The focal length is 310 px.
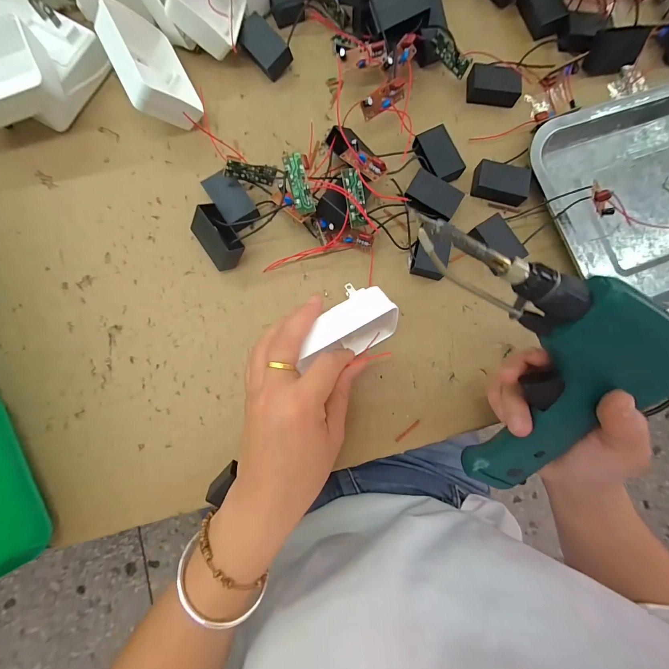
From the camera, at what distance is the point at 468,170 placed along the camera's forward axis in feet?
0.959

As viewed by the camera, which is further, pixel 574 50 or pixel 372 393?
pixel 574 50

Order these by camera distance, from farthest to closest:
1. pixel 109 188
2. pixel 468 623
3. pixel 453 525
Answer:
pixel 109 188 → pixel 453 525 → pixel 468 623

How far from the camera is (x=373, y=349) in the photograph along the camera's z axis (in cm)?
27.0

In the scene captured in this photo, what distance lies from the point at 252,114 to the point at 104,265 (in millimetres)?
195

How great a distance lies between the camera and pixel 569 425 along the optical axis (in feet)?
0.671

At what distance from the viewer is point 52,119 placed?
268 mm

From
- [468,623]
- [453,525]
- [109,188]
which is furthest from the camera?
[109,188]

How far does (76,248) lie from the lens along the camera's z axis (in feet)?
0.890

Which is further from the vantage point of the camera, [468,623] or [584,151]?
[584,151]

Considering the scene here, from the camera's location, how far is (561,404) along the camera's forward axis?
0.651 ft

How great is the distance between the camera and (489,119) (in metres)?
0.300

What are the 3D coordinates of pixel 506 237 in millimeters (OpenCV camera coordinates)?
(158, -89, 277)

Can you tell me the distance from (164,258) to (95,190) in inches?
3.52

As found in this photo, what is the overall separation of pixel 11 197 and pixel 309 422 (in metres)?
0.331

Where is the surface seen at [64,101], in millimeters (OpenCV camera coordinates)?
(-226, -196, 257)

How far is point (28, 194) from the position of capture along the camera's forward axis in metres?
0.274

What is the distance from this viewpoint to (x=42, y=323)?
0.260 meters

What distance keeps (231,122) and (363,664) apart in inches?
16.27

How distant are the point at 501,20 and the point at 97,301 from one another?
0.488 m

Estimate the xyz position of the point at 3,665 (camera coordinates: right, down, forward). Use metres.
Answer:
(-0.962, 0.962, 0.931)

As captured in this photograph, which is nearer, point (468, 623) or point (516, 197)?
point (468, 623)

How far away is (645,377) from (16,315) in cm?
45.3
